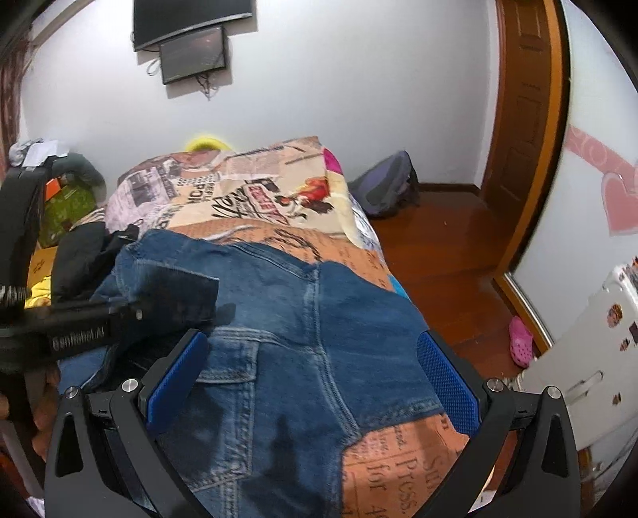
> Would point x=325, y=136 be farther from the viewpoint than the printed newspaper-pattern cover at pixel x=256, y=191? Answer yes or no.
yes
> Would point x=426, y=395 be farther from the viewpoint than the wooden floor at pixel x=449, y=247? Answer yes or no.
no
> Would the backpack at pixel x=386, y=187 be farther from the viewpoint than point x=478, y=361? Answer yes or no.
yes
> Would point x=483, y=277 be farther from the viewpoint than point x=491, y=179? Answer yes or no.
no
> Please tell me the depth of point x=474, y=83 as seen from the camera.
~112.0 centimeters
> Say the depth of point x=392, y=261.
~116.5 centimeters
